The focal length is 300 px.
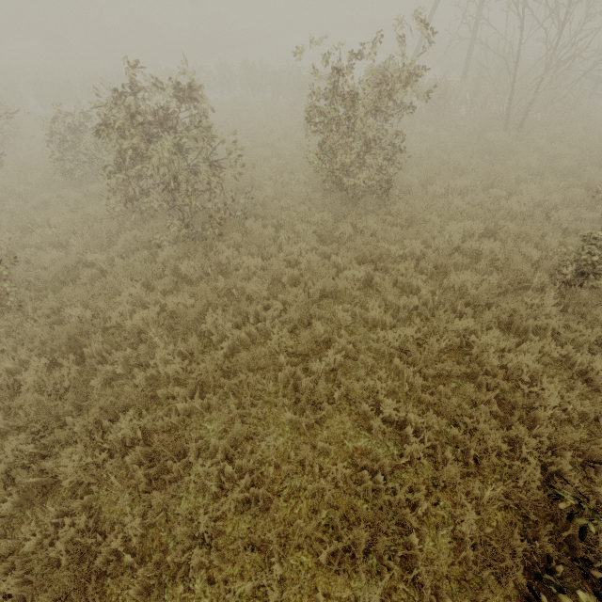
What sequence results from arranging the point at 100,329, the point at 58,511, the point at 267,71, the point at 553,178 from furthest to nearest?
the point at 267,71, the point at 553,178, the point at 100,329, the point at 58,511

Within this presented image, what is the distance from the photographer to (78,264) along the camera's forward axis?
24.0 feet

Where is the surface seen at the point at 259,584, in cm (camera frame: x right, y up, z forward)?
(-48, -324, 344)

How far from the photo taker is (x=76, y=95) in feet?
63.0

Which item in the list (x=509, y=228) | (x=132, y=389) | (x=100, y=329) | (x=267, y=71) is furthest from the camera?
(x=267, y=71)

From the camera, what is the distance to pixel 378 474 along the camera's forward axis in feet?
13.2

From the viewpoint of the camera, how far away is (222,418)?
4.81 m

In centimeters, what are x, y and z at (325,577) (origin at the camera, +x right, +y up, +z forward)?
(29, -322, 351)

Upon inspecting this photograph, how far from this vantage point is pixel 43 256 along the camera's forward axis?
756cm

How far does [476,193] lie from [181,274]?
30.1 feet

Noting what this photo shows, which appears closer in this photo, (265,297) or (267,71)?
(265,297)

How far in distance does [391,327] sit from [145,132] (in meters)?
6.94

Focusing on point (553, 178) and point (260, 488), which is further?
point (553, 178)

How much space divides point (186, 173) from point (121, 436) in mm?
6162

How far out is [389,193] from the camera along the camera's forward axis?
855cm

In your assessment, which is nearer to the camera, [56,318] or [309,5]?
[56,318]

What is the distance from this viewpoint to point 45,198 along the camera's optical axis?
9.81 m

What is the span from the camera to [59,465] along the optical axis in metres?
4.23

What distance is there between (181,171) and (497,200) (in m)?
9.27

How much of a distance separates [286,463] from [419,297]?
4.15 m

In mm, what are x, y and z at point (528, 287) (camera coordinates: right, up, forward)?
(5056, 304, 6699)

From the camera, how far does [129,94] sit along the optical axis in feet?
21.1
